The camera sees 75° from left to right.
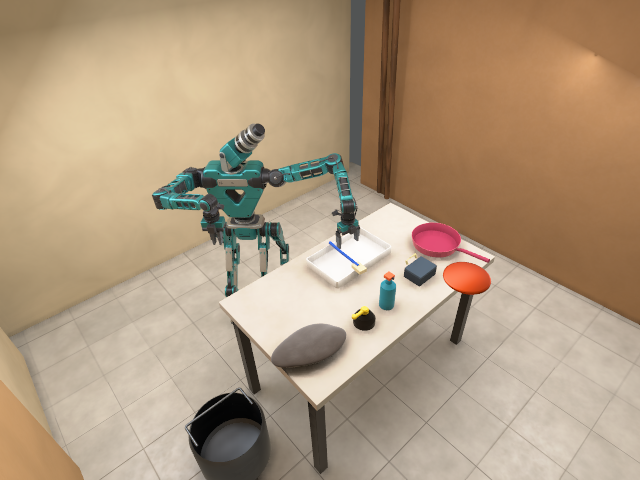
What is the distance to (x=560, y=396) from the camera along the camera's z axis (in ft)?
7.584

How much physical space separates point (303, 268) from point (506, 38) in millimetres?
1890

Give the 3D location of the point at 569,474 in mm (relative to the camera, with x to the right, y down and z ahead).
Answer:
(1203, 1131, 1995)

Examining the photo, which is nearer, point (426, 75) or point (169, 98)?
point (169, 98)

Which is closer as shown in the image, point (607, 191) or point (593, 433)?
point (593, 433)

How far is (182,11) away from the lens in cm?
258.5

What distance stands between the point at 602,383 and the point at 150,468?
2.506 meters

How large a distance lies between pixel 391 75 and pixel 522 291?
186.1 centimetres

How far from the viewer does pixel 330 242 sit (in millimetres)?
2206

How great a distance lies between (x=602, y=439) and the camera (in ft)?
6.953

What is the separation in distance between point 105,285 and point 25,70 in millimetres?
1524

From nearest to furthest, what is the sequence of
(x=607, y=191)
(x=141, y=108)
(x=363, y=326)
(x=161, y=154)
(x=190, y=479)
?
1. (x=363, y=326)
2. (x=190, y=479)
3. (x=607, y=191)
4. (x=141, y=108)
5. (x=161, y=154)

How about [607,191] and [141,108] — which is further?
[141,108]

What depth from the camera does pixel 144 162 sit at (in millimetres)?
2859

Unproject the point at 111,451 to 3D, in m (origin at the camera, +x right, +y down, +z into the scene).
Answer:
(-1.088, 1.104, 2.160)

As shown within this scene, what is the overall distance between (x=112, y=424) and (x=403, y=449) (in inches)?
62.09

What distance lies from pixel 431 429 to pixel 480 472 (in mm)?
290

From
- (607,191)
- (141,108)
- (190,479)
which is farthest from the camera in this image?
(141,108)

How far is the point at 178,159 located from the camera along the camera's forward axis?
3018mm

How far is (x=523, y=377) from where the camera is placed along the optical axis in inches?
94.98

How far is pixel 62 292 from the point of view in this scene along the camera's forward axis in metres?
2.889

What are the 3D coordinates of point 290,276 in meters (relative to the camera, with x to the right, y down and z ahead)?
(-0.150, 0.186, 2.106)

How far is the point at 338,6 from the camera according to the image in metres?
3.345
